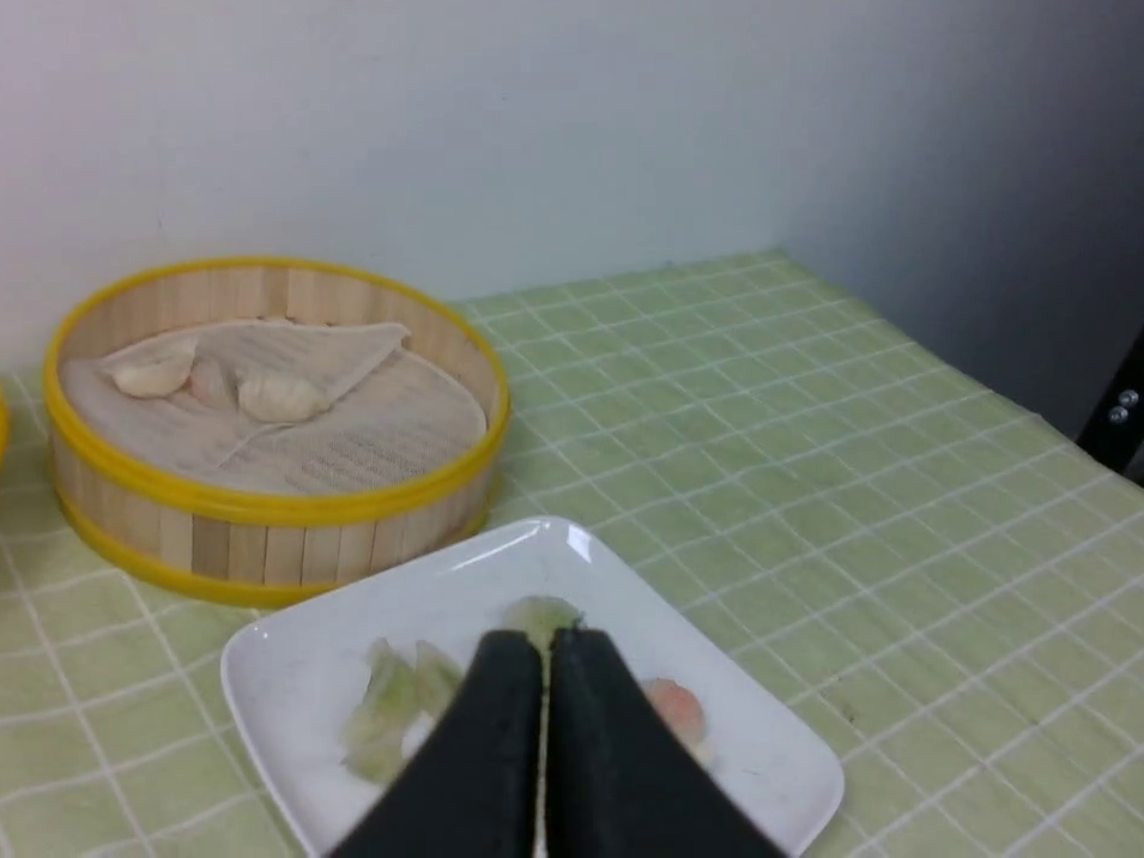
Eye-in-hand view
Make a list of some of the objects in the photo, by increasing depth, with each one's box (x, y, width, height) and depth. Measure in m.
1. green dumpling: [340, 639, 79, 112]; 0.494 m
2. white square plate: [222, 518, 621, 336]; 0.514 m
3. bamboo steamer basket: [44, 256, 466, 352]; 0.536 m
4. white dumpling: [237, 370, 94, 53]; 0.631 m
5. white dumpling: [108, 339, 88, 60]; 0.631 m
6. white dumpling: [189, 356, 47, 54]; 0.640 m
7. white steamer cloth: [62, 320, 424, 175]; 0.671 m

